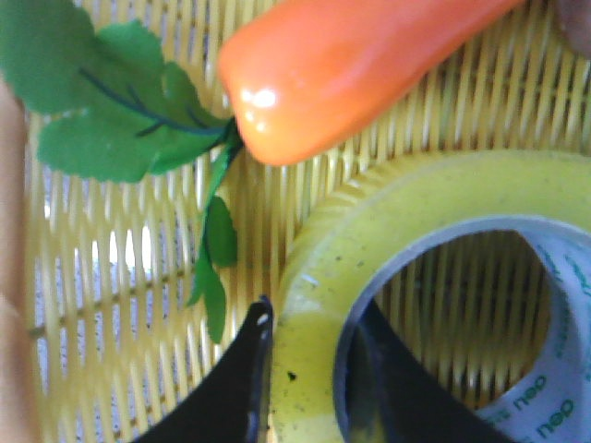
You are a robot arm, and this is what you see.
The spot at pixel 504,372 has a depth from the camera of 166 mm.
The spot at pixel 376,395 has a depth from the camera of 78 mm.
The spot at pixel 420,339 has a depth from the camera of 166 mm.
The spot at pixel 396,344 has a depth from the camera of 91 mm.
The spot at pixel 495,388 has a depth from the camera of 167 mm.
